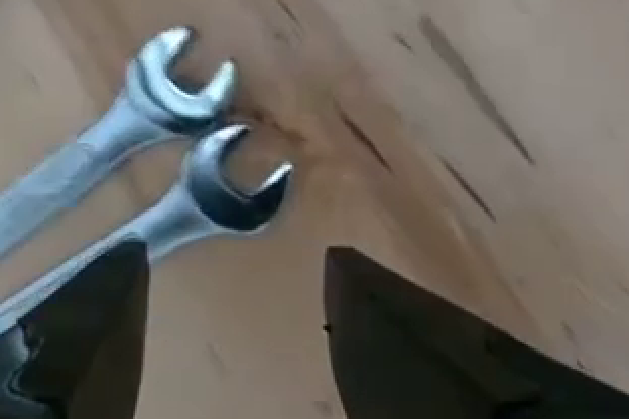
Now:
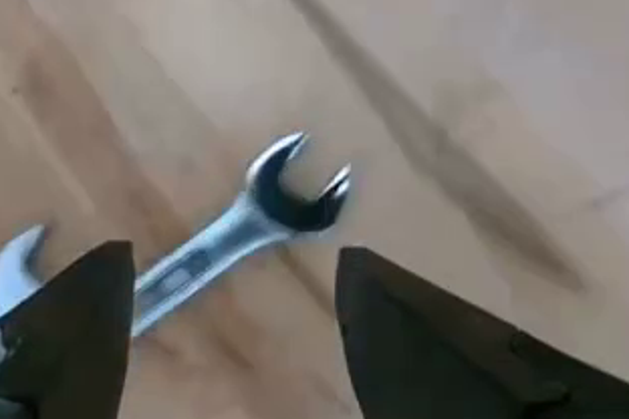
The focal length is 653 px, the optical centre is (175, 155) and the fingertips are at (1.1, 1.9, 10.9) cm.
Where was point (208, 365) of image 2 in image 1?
[334, 151]
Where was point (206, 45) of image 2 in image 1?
out of view
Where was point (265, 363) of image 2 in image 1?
[398, 151]
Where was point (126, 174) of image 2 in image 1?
out of view
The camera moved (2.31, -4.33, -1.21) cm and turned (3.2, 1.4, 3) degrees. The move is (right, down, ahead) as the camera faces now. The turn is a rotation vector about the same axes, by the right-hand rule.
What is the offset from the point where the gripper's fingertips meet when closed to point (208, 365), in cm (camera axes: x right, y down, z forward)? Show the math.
In image 1: (334, 151)
Lens distortion: small
Without the rotation = (334, 151) rotated by (-3.2, -1.4, -3) degrees = (318, 180)
Disparity in y = 180 - 365 = -185 px
Pixels from centre = 180 - 155 = 25 px
Depth = (focal length * move down - pixels from centre * move ahead) / disparity = (653 * (-4.33) - 25 * (-1.21)) / (-185) = (-2827.49 - (-30.25)) / (-185) = -2797.24 / (-185) = 15.1 cm
Right of the camera = (x - centre x) * depth / focal length = (208 - 175) * 15.1 / 653 = 0.8 cm
Down from the camera = (y - centre y) * depth / focal length = (365 - 155) * 15.1 / 653 = 4.9 cm
Offset = (right, down, depth) - fingertips = (0.8, 4.9, 15.1) - (1.1, 1.9, 10.9) = (-0.3, 3.0, 4.2) cm
Would the fingertips close on that exact spot? no
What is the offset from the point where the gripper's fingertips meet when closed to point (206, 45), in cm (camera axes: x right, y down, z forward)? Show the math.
In image 1: out of view, so can't triangulate
Estimated depth ≈ 15.1 cm
Right of the camera = (x - centre x) * depth / focal length = (206 - 175) * 15.1 / 653 = 0.7 cm
Down from the camera = (y - centre y) * depth / focal length = (45 - 155) * 15.1 / 653 = -2.5 cm
Offset = (right, down, depth) - fingertips = (0.7, -2.5, 15.1) - (1.1, 1.9, 10.9) = (-0.4, -4.4, 4.2) cm
Would the fingertips close on that exact spot? no
